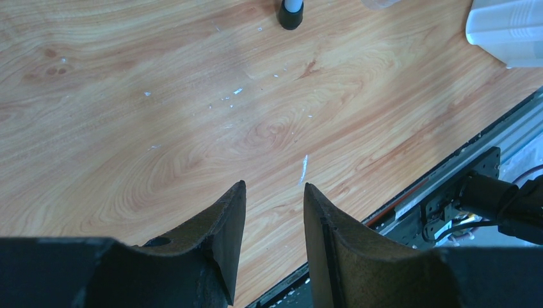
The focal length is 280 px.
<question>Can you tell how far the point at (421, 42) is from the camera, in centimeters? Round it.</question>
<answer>32 centimeters</answer>
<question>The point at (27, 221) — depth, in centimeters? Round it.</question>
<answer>19 centimeters</answer>
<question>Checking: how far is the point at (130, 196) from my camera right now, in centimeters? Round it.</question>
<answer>21 centimeters</answer>
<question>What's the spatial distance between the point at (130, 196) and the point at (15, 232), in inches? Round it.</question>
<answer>3 inches</answer>
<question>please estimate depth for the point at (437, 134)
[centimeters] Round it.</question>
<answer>39 centimeters</answer>
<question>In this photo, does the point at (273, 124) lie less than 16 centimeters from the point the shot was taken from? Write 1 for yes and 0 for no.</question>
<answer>0</answer>
